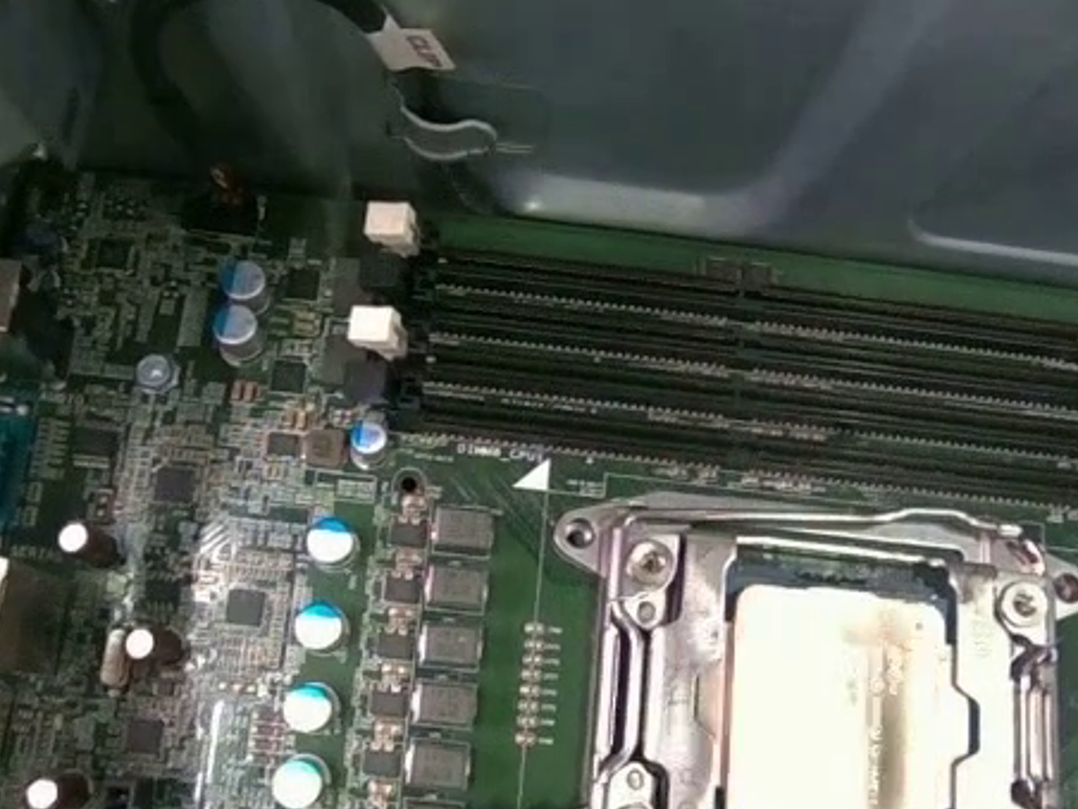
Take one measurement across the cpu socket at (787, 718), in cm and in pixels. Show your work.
True size ≈ 8.6 cm
Opposite edges: (591, 707), (1058, 735)
Size in pixels = sqrt((1058 - 591)^2 + (735 - 707)^2) = 468 px
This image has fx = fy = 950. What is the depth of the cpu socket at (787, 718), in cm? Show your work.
Depth = focal length * true size / size in pixels = 950 * 8.6 / 468 = 17.5 cm
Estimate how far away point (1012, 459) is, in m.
0.185
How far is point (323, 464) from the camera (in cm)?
17.7
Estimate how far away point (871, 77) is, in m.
0.146
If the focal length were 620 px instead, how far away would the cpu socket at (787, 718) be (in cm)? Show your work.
Depth = focal length * true size / size in pixels = 620 * 8.6 / 468 = 11.4 cm
